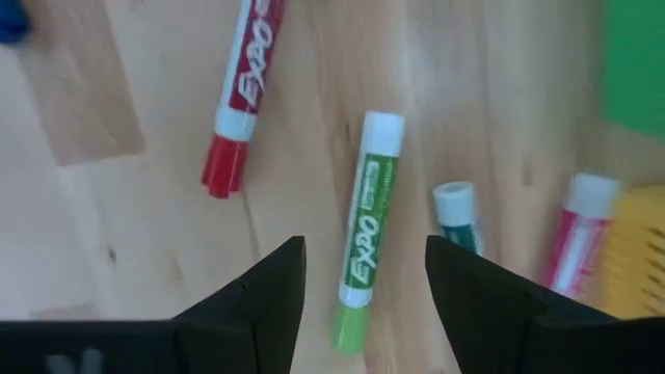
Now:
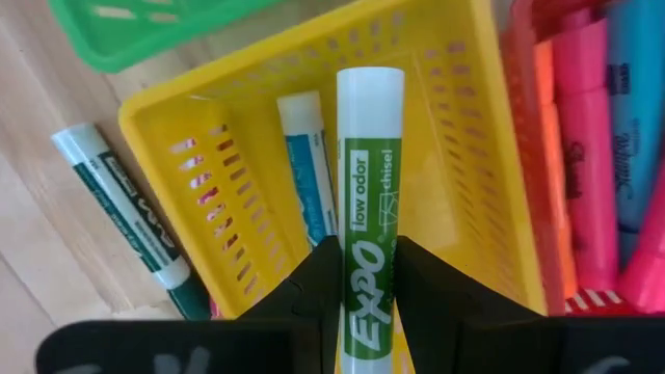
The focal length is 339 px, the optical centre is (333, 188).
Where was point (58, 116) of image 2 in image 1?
[427, 167]
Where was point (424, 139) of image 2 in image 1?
out of view
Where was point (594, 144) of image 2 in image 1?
out of view
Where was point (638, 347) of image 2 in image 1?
on the gripper
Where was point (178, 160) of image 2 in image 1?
out of view
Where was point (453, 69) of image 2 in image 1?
out of view
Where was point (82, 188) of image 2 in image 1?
[415, 242]
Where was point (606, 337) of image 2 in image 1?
on the gripper
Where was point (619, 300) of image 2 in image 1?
out of view
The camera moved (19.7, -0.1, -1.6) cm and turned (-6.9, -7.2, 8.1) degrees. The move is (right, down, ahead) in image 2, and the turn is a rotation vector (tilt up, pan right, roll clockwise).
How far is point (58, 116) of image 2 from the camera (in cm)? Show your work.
Match in image 1: (427, 167)
Lens distortion: small
Corrected for the turn = (427, 167) rotated by (6.9, 7.2, -8.1) degrees = (470, 107)
Disparity in x = 470 - 58 = 412 px
Pixels from centre = 470 - 333 = 137 px
Depth = (focal length × move right - pixels from centre × move ahead) / disparity = (339 × 19.7 - 137 × (-1.6)) / 412 = (6678.3 - (-219.2)) / 412 = 6897.5 / 412 = 16.7 cm
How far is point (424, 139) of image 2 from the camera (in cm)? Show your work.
Match in image 1: out of view, so can't triangulate
Depth ≈ 15.3 cm
